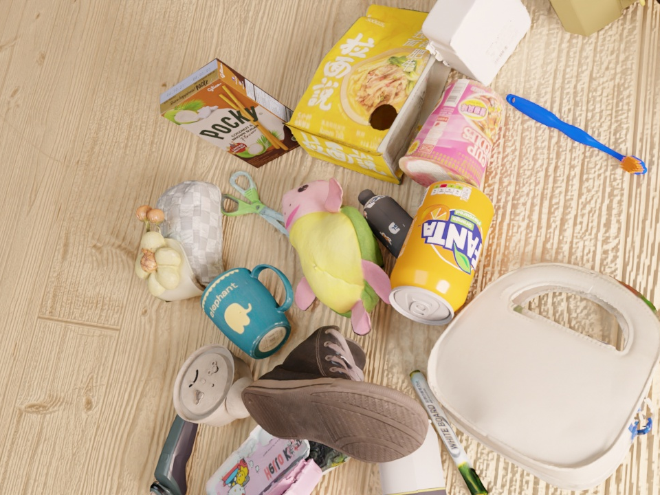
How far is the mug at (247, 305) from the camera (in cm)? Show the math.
Edge pixels: (259, 264), (259, 359)
Physical span ≈ 12.3 cm
Span in pixels = 359 − 264 = 95 px
Focal length ≈ 630 px
Distance from the camera = focal length × physical span ÷ span in pixels = 630 × 12.3 ÷ 95 = 81.6 cm
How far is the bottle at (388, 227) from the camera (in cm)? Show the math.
Edge pixels: (360, 192), (405, 240)
Physical span ≈ 7.8 cm
Span in pixels = √((405 − 360)² + (240 − 192)²) = 66 px
Distance from the camera = focal length × physical span ÷ span in pixels = 630 × 7.8 ÷ 66 = 74.5 cm
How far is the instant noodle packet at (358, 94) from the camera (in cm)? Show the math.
Edge pixels: (414, 10), (340, 166)
Physical span ≈ 22.1 cm
Span in pixels = √((414 − 340)² + (166 − 10)²) = 173 px
Distance from the camera = focal length × physical span ÷ span in pixels = 630 × 22.1 ÷ 173 = 80.5 cm
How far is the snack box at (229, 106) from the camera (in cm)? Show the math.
Edge pixels: (180, 81), (294, 148)
Physical span ≈ 17.8 cm
Span in pixels = √((294 − 180)² + (148 − 81)²) = 132 px
Distance from the camera = focal length × physical span ÷ span in pixels = 630 × 17.8 ÷ 132 = 85.0 cm
